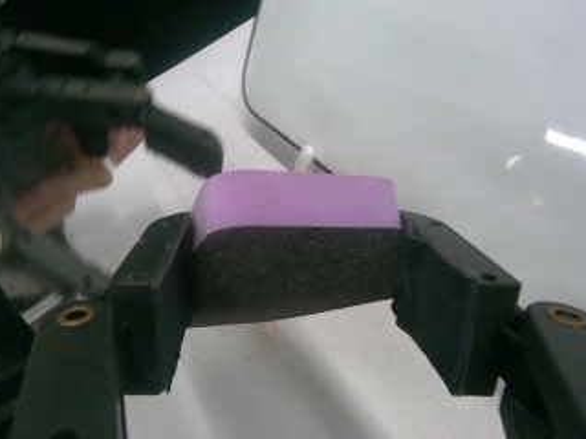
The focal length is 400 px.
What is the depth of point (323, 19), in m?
0.248
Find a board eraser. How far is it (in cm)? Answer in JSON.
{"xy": [297, 231], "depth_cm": 8.5}
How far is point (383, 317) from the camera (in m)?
0.205
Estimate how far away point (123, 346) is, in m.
0.067
